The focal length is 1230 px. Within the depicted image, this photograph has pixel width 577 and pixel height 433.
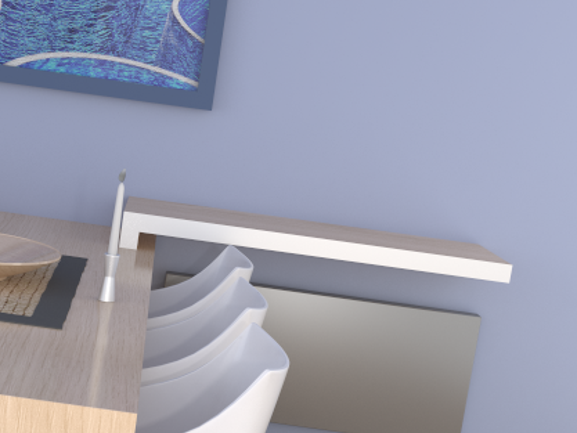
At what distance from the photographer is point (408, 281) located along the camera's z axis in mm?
4621

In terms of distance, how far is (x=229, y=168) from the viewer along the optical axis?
451 cm

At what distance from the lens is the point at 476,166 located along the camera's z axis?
459 cm

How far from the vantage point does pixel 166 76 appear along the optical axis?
4.38 metres

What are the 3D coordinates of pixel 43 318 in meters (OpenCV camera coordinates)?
(-0.57, 0.24, 2.81)

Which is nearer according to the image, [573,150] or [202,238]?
[202,238]

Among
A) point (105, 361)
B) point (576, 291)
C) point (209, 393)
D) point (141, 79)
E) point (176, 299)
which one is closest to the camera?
point (105, 361)

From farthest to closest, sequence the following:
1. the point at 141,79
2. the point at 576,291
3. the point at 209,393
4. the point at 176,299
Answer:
the point at 576,291 → the point at 141,79 → the point at 176,299 → the point at 209,393

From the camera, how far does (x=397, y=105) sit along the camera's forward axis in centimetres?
454

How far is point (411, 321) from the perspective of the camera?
15.0 feet

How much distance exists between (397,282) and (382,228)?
0.21 metres

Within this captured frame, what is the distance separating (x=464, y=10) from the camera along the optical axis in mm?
4511

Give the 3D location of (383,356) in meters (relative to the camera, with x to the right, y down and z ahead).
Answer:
(0.35, 0.51, 4.57)

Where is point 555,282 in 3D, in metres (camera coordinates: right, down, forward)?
(0.97, 0.25, 4.67)

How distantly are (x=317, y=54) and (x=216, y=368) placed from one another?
193cm

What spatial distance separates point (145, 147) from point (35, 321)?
177cm

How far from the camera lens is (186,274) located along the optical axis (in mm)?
4495

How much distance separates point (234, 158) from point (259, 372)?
1.87m

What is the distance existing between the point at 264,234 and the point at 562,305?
127cm

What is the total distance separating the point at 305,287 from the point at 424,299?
17.4 inches

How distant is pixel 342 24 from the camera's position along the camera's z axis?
4.48 meters

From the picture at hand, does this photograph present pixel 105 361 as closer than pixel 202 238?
Yes

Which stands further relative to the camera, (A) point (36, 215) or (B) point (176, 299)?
(A) point (36, 215)
